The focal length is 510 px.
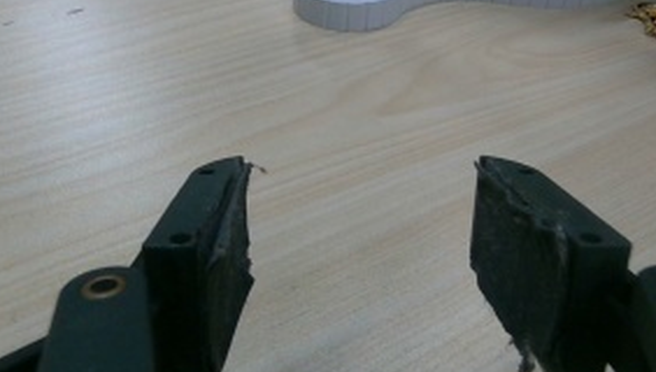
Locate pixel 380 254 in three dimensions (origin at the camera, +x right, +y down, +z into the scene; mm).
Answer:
(16, 20, 153)

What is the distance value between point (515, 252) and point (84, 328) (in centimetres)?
6.4

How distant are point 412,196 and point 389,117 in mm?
44

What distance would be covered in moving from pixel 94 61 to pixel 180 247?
186 mm

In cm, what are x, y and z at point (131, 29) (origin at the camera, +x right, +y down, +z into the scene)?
(-9.8, -7.9, 24.6)

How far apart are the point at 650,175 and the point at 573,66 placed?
7.5 cm

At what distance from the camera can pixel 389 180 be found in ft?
0.578

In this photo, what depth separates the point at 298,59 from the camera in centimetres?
23.1

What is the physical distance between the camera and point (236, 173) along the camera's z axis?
97 millimetres

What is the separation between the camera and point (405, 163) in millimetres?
183

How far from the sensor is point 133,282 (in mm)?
69

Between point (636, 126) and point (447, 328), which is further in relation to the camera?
point (636, 126)

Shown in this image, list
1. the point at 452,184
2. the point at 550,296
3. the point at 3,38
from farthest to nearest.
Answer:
1. the point at 3,38
2. the point at 452,184
3. the point at 550,296

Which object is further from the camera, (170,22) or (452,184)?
(170,22)

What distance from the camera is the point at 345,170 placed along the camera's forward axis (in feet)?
0.588

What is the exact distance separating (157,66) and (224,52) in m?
0.032

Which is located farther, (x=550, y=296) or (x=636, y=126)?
(x=636, y=126)

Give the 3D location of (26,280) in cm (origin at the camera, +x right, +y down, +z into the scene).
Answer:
(-8.4, 2.6, 14.1)

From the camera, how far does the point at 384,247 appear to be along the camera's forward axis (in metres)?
0.155

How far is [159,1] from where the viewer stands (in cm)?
27.1

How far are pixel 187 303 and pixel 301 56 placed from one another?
178mm

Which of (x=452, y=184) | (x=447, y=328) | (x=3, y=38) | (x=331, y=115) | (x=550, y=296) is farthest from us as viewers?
(x=3, y=38)

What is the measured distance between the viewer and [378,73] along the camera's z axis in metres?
0.226
